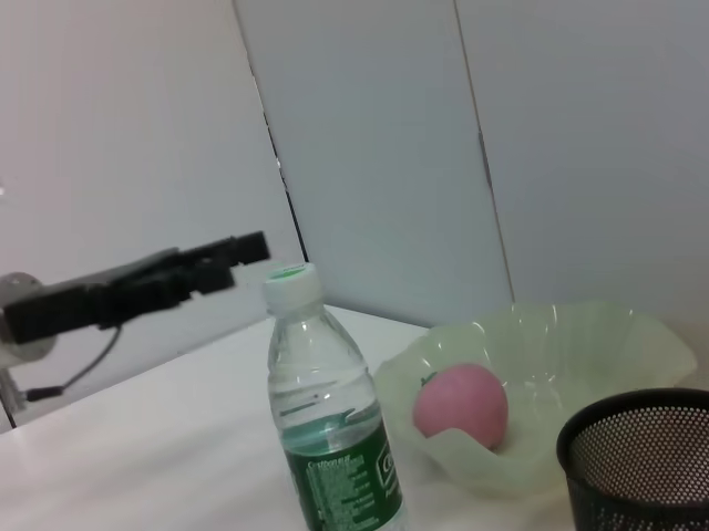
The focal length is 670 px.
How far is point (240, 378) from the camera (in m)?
0.721
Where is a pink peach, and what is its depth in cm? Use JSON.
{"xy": [461, 404], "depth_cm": 44.6}
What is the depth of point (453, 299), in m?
0.682
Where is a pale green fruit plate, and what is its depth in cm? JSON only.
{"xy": [575, 355], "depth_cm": 52.3}
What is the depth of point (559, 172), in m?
0.511
